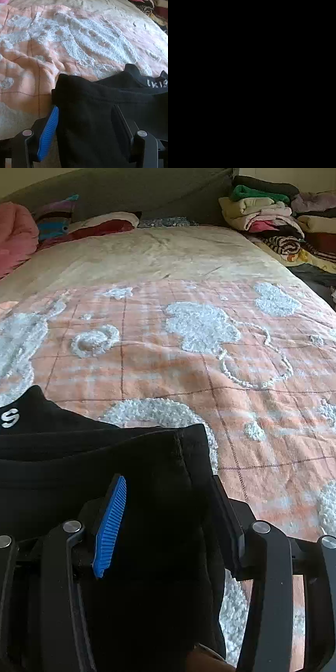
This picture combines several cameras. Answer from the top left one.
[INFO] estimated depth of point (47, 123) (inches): 3.5
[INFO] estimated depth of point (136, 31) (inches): 19.2
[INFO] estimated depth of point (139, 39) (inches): 16.7
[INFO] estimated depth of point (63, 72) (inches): 7.9
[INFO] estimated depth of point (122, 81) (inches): 8.1
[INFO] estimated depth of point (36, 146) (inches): 2.7
